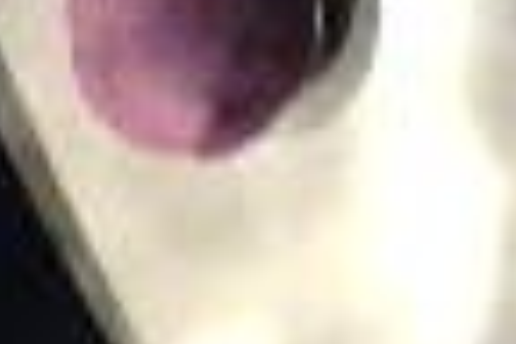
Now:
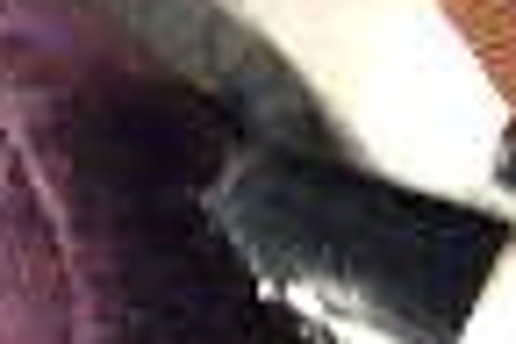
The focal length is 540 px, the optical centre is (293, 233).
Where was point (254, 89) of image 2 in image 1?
out of view
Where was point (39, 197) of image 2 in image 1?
out of view
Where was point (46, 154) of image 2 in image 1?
out of view
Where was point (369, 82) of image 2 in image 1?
out of view
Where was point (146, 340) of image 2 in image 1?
out of view
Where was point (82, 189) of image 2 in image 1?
out of view
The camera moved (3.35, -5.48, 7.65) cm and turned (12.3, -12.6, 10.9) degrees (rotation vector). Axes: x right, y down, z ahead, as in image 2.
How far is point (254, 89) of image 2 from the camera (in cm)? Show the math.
Match in image 1: out of view, so can't triangulate
Estimated depth ≈ 12.0 cm
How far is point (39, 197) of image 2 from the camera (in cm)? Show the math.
Match in image 1: out of view, so can't triangulate
Estimated depth ≈ 7.6 cm
